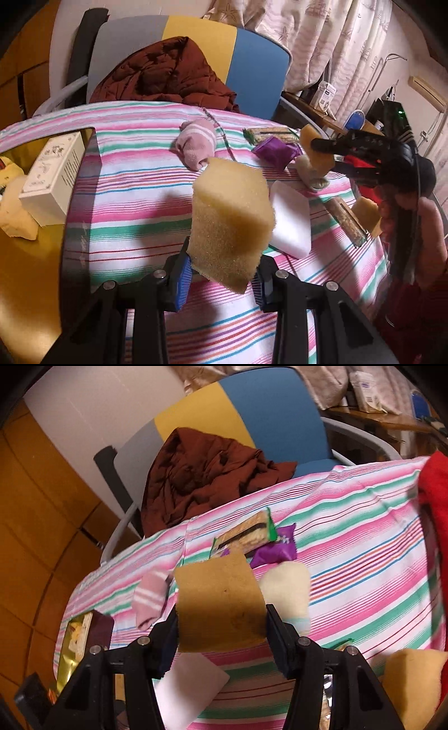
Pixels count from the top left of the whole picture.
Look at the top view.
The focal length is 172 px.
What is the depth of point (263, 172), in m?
0.258
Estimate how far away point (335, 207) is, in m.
0.248
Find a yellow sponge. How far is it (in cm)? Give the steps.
Position in the image: (229, 224)
Endpoints: (191, 214), (271, 238)
Size in pixels = sqrt((271 - 191)^2 + (238 - 214)^2) = 84 px
Actual size: about 3.9 cm
Depth = focal length * actual size / size in pixels = 172 * 3.9 / 84 = 8.0 cm
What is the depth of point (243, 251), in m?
0.075
